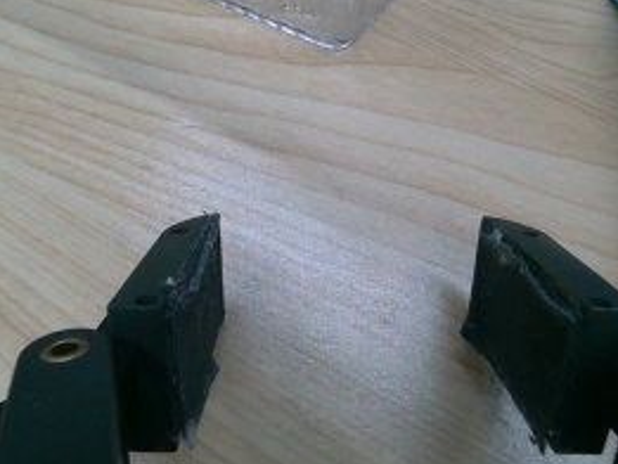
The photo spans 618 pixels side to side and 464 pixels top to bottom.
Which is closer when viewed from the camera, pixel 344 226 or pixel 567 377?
pixel 567 377

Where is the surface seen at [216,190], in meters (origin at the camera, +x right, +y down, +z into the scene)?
(-0.022, -0.010, 0.124)

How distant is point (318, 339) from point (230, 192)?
0.04 meters

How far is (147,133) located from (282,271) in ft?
0.17

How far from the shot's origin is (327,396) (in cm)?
10.0

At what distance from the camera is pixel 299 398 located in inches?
3.92

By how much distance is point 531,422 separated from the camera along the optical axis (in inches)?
3.01

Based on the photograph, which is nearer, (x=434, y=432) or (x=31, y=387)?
(x=31, y=387)

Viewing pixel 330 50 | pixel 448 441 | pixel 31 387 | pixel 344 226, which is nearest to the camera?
pixel 31 387

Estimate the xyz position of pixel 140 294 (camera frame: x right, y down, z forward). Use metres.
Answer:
(-0.022, 0.008, 0.069)

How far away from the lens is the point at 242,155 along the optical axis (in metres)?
0.13

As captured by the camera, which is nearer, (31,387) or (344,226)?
(31,387)

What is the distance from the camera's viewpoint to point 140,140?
0.13 meters

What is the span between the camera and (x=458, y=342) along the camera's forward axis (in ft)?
0.35

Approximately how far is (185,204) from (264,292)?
30mm

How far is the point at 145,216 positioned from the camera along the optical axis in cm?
12.0

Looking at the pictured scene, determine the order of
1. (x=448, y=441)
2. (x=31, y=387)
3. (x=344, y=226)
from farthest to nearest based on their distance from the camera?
1. (x=344, y=226)
2. (x=448, y=441)
3. (x=31, y=387)

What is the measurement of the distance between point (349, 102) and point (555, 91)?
2.24 inches

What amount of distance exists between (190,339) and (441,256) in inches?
2.47

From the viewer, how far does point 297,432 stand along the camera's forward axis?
0.316ft

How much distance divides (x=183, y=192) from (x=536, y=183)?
8.5cm

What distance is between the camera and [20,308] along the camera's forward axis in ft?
0.35

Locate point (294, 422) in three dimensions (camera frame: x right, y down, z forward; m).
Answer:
(-0.003, 0.036, 0.097)
